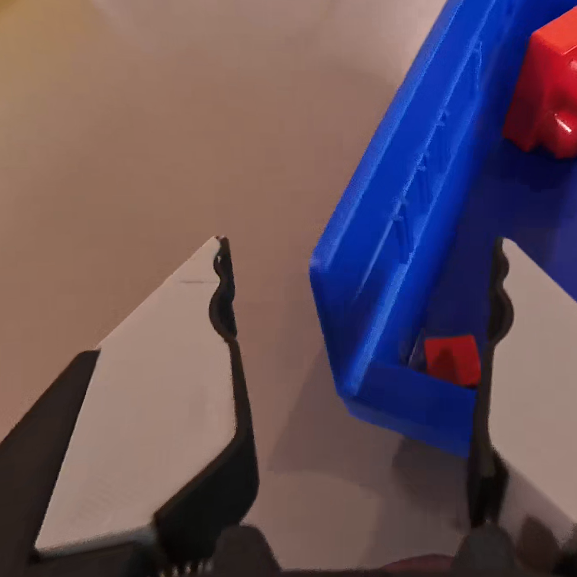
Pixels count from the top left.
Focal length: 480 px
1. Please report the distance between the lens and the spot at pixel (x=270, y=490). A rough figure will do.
19 centimeters
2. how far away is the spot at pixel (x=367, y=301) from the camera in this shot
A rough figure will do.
15 centimeters
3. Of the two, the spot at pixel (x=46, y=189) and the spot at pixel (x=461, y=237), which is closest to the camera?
the spot at pixel (x=461, y=237)
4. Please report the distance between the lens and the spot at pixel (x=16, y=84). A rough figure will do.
40 centimeters
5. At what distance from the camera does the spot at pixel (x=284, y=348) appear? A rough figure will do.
22 centimeters
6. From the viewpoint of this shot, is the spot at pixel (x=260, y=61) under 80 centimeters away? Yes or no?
yes
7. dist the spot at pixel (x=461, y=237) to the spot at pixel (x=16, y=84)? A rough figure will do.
36 centimeters
